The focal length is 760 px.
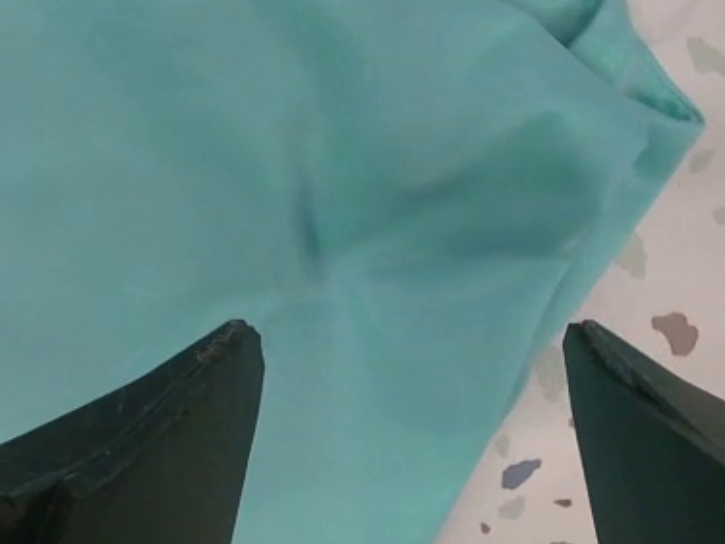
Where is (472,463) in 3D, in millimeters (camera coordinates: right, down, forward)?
(34, 59, 235)

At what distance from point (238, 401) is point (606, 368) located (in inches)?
2.47

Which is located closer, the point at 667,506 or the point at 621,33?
the point at 667,506

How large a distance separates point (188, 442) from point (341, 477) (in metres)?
0.142

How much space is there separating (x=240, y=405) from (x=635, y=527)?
69 millimetres

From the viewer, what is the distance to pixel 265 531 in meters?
0.248

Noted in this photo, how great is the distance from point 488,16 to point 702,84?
0.258ft

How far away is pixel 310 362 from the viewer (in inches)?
8.93

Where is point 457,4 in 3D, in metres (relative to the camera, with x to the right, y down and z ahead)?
(0.023, -0.065, 0.181)

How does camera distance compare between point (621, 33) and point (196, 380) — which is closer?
point (196, 380)

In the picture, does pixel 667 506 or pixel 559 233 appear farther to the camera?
pixel 559 233

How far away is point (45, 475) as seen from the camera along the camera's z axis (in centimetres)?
7.8

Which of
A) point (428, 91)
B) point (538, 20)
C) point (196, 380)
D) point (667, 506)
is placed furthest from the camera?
point (538, 20)

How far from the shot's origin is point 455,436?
23.4cm

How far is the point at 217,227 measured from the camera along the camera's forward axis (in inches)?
8.15

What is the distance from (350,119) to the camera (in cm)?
19.0

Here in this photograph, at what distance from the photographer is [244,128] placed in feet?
0.640

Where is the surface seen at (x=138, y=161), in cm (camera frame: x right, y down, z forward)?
(-5.8, -2.9, 20.0)

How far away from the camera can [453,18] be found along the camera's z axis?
0.591ft

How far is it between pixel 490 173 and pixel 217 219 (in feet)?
0.241

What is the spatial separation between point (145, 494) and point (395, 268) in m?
0.130

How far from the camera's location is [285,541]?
24.9cm

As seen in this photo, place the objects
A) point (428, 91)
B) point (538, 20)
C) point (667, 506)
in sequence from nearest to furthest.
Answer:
point (667, 506)
point (428, 91)
point (538, 20)
